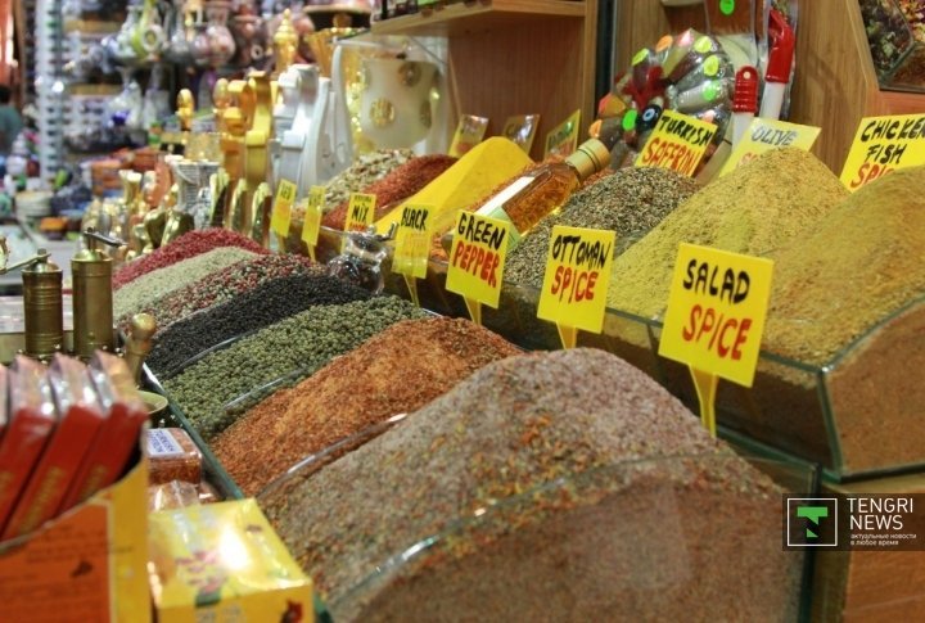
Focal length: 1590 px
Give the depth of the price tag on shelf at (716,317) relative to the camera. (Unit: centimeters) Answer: approx. 139.2 cm
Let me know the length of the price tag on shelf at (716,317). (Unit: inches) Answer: approx. 6.3 in
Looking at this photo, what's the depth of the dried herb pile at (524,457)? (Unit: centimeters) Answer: approx. 129.2 cm
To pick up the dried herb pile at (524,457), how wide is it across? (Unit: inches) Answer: approx. 8.4 in
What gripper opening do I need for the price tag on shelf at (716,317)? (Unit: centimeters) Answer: approx. 8.4 cm
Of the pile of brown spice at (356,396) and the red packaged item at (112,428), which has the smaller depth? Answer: the red packaged item
